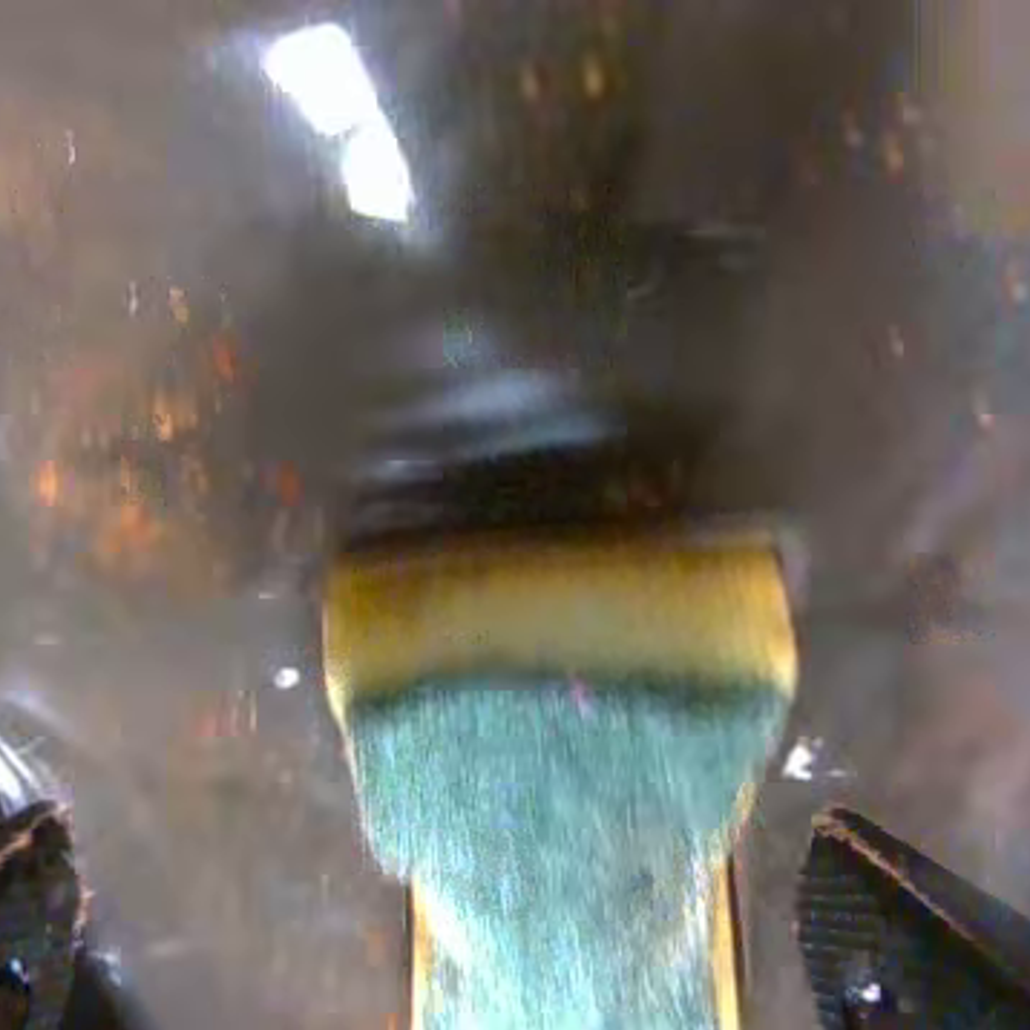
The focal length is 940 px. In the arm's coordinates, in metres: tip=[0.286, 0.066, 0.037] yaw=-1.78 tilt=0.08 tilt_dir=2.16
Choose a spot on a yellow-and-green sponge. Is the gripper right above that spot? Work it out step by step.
Yellow-and-green sponge: pixel (559, 752)
Going straight down, the gripper lands at: (440, 765)
Gap right in the image ≈ 0.014 m
Gap up in the image ≈ 0.003 m
Image right, in the arm's axes = (cos(yaw), sin(yaw)) = (cos(-1.78), sin(-1.78)) = (-0.208, -0.978)
Image up, in the arm's axes = (-sin(yaw), cos(yaw)) = (0.978, -0.208)
Move = gap right × image right + gap up × image up = 0.014 × (-0.208, -0.978) + 0.003 × (0.978, -0.208) = (0.000, -0.014) m
Target = tip + move = (0.286, 0.066) + (0.000, -0.014) = (0.286, 0.052) m
Length of the move = √(0.000² + (-0.014)²) = 0.014 m
Lined up (within 0.02 m)? 0.014 < 0.02, so yes
